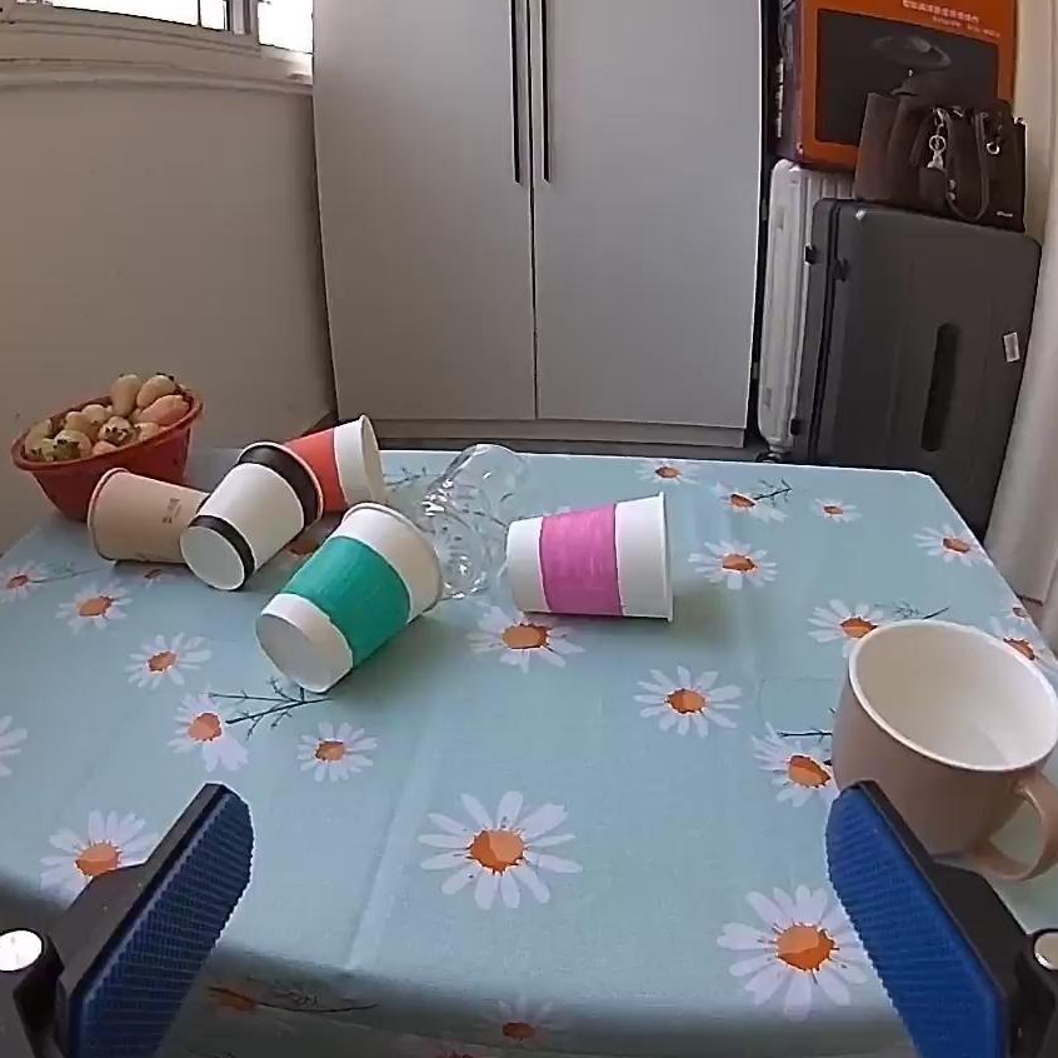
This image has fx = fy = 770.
closest to lens, the beige mug at column 942, row 714 or the pink-banded paper cup at column 594, row 562 ... the beige mug
dist the pink-banded paper cup at column 594, row 562 to the beige mug at column 942, row 714 ... 0.20 m
physical length of the pink-banded paper cup at column 594, row 562 ... 0.09 m
the pink-banded paper cup at column 594, row 562 width ... 0.06 m
